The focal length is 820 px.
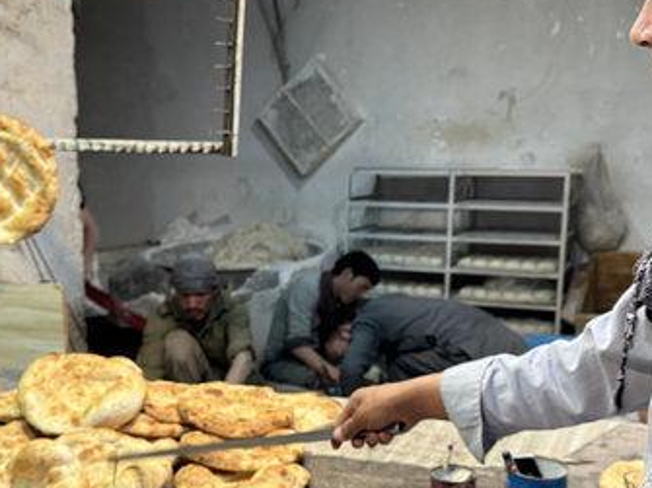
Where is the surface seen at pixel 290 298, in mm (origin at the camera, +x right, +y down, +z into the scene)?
(-296, 466, 6876)

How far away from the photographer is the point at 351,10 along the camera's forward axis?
9481 mm

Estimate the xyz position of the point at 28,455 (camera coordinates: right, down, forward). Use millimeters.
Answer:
(-985, 702, 2645)

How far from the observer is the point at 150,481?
9.16 feet

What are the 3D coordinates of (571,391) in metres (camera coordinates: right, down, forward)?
(0.60, 0.36, 1.99)

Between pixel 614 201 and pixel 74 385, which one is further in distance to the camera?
pixel 614 201

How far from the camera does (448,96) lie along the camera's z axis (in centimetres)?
913

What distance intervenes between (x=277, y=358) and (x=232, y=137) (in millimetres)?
3583

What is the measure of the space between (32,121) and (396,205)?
4060mm

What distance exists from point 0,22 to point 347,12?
4.90 metres

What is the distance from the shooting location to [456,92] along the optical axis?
9097 mm

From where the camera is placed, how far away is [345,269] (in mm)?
6548

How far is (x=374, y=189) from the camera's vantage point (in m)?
9.32

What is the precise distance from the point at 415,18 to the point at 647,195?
3.13m

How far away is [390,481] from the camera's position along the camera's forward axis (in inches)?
120

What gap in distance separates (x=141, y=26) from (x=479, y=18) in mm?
4252

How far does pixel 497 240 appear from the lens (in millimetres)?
8217

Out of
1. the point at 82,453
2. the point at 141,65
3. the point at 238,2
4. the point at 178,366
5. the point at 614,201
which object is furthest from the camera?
the point at 141,65

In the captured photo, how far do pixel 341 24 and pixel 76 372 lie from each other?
7029 mm

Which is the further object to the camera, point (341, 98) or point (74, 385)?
point (341, 98)

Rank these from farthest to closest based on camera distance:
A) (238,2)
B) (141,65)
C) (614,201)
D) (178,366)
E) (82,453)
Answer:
(141,65) → (614,201) → (178,366) → (238,2) → (82,453)

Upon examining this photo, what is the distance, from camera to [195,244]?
9409 millimetres

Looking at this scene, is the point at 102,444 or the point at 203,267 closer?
the point at 102,444
